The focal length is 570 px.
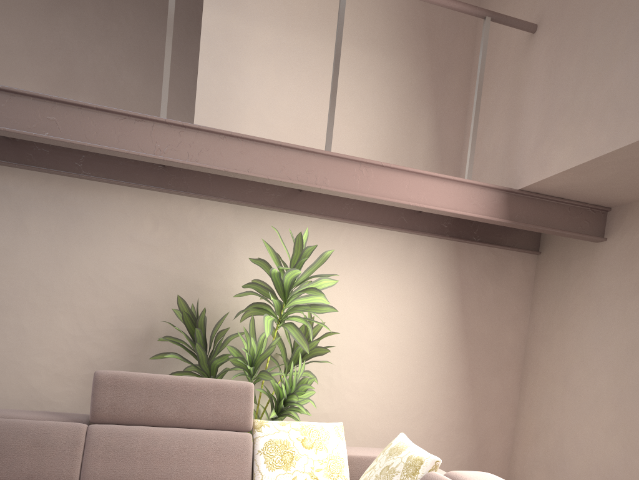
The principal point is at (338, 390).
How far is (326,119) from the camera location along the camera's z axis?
390 cm

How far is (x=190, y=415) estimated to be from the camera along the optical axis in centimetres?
284

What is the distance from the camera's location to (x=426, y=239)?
4085 millimetres

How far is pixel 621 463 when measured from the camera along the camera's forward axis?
11.1 ft

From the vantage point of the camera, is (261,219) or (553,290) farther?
(553,290)

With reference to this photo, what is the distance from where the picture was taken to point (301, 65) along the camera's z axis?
3.81 m

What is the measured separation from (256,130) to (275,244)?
768mm

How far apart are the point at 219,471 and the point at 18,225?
2.01 m

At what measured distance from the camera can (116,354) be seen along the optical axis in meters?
3.61

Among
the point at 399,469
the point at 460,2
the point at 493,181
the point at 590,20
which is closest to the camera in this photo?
the point at 399,469

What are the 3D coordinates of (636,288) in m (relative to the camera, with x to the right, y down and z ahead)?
(1.77, -0.61, 3.37)

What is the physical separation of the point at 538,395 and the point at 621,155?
1.88 meters

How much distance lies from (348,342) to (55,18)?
3.91 meters

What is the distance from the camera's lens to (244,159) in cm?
301

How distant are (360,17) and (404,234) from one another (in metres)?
1.49

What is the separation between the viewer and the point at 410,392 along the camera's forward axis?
4182 millimetres

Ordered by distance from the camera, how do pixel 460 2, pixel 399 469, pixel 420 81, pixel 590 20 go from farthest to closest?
pixel 420 81
pixel 460 2
pixel 590 20
pixel 399 469

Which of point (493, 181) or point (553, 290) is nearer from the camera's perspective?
point (493, 181)

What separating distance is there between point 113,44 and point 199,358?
3582mm

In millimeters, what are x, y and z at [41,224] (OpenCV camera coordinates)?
(-1792, -1004, 3411)

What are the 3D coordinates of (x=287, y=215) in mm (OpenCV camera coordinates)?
(-345, -1181, 3800)

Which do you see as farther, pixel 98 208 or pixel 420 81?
pixel 420 81

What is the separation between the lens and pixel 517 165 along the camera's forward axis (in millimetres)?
3468
